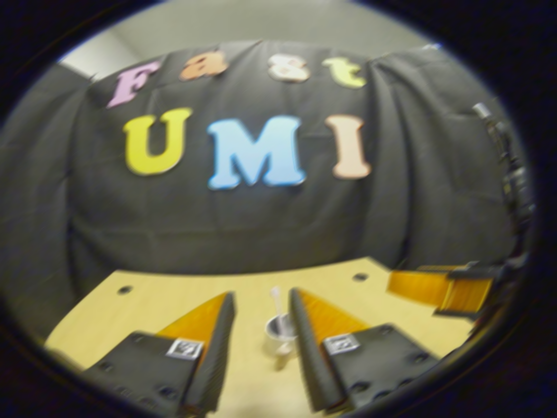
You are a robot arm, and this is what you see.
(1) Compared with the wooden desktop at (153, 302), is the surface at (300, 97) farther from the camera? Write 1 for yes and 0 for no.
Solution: 1
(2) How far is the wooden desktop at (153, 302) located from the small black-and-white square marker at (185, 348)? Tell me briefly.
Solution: 0.65 m or so.
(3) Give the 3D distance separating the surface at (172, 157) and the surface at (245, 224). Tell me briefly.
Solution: ~0.49 m
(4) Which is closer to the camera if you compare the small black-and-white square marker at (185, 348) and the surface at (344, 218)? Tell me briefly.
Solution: The small black-and-white square marker at (185, 348) is closest.
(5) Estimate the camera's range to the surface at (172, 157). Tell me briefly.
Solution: Roughly 0.72 m from the viewpoint.
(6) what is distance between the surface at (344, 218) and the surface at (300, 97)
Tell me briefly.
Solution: That's roughly 0.75 m.
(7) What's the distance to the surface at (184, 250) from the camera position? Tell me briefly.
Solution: It's roughly 0.73 m from the lens.
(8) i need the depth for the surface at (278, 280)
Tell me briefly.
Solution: That's 0.70 m.
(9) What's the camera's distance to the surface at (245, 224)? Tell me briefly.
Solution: Approximately 0.79 m.
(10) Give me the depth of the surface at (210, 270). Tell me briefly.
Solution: Approximately 0.76 m.
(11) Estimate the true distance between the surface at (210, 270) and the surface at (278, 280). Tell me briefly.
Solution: About 0.31 m apart.
